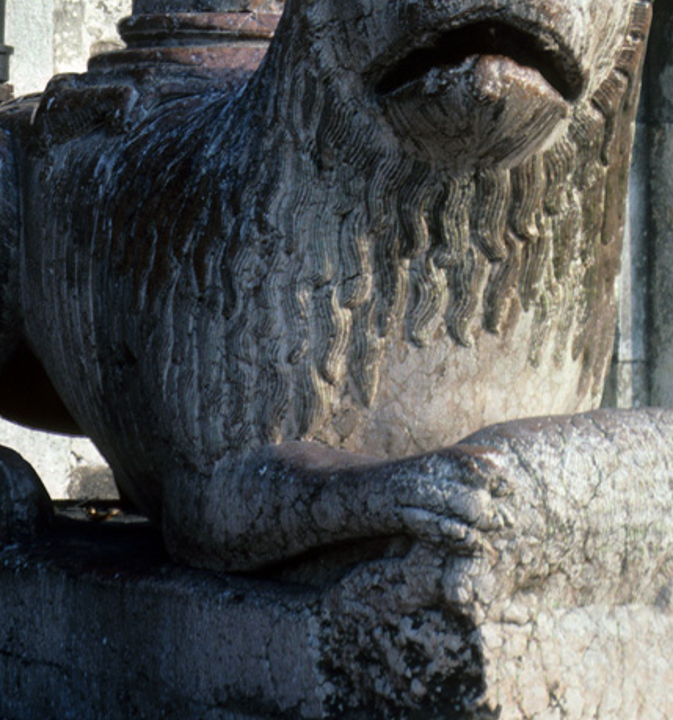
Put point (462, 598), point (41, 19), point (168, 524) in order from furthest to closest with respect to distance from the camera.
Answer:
1. point (41, 19)
2. point (168, 524)
3. point (462, 598)

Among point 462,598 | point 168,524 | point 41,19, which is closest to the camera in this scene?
point 462,598

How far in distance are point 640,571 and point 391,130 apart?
61 centimetres

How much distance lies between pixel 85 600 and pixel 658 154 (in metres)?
6.88

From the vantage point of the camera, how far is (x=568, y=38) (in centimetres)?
438

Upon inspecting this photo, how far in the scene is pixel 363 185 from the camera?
184 inches

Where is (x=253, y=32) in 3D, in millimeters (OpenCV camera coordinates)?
(-136, -537, 6359)

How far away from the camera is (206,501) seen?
486cm

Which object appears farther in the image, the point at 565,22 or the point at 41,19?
the point at 41,19

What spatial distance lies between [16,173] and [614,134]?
4.53 feet

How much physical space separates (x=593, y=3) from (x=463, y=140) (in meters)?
0.22

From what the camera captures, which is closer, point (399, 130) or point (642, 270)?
point (399, 130)

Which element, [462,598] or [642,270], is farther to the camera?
[642,270]

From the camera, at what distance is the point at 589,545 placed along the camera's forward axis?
4285 mm

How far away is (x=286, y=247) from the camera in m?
4.78

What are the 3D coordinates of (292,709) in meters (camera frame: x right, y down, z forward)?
(-0.05, 0.40, 4.41)

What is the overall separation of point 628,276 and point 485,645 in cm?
782

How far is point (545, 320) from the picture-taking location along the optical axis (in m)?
4.88

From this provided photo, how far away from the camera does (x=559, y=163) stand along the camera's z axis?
15.5ft

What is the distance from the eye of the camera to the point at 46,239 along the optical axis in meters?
5.66

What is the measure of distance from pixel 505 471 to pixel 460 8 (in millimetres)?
528

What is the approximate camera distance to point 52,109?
580cm

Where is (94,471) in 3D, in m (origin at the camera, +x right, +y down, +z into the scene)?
(-0.67, 0.31, 10.86)
